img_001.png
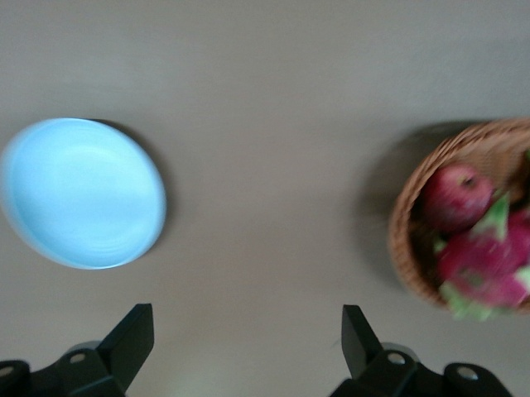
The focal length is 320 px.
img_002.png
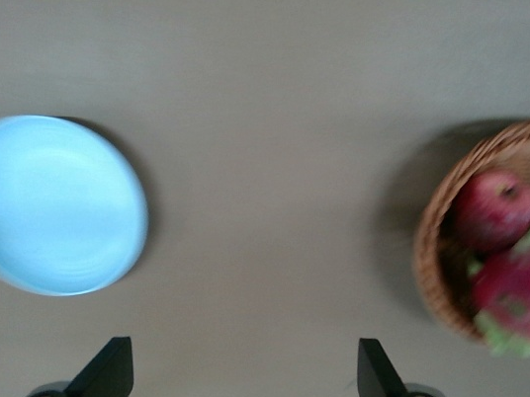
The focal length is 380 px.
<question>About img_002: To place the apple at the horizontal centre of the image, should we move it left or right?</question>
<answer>Left</answer>
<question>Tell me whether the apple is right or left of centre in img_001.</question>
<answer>Right</answer>
